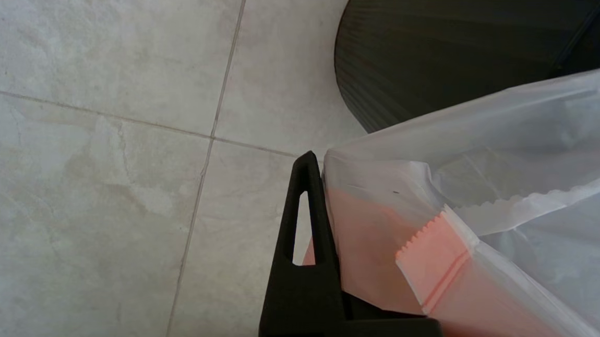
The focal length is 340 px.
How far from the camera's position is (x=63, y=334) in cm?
43.3

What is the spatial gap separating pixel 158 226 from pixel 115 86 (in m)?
0.16

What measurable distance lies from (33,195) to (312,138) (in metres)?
0.31

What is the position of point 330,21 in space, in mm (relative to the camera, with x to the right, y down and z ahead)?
(29, -145, 339)

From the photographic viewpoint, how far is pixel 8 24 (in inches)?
11.13

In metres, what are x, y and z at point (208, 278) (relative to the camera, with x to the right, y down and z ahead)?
(-0.121, 0.145, 0.440)

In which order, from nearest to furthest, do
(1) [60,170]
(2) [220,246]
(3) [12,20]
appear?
1. (3) [12,20]
2. (1) [60,170]
3. (2) [220,246]

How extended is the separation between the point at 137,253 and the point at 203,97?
0.689 feet

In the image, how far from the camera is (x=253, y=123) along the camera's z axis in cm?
36.6

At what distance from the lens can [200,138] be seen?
361mm

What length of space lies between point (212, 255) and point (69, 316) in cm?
20.1

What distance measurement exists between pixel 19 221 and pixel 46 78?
0.17 m

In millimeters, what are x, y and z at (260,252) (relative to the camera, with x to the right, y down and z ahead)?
(-53, 111, 440)

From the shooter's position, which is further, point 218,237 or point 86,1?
point 218,237

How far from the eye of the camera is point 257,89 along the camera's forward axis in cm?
35.2

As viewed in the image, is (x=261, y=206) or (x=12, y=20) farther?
(x=261, y=206)

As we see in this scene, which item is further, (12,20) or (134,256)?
(134,256)

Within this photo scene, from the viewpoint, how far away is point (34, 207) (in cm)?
35.6

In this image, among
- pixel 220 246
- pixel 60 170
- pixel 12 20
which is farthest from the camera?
pixel 220 246

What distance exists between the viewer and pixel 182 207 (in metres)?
0.39

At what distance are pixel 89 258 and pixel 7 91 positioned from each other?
0.20m

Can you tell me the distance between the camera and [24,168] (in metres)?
0.34

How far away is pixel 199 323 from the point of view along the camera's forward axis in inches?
18.53
